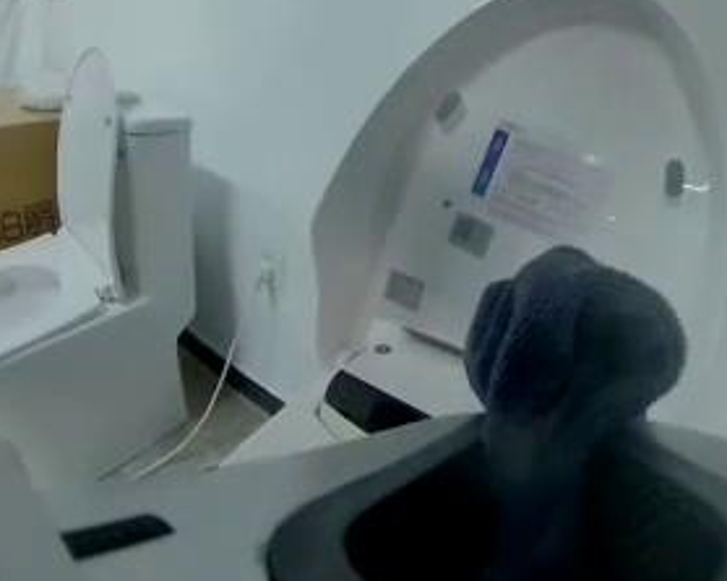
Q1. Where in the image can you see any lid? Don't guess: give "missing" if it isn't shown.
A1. (535, 170)

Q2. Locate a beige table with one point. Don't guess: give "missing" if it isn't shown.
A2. missing

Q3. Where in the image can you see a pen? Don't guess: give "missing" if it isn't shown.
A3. missing

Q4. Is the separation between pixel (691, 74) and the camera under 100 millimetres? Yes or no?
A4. No

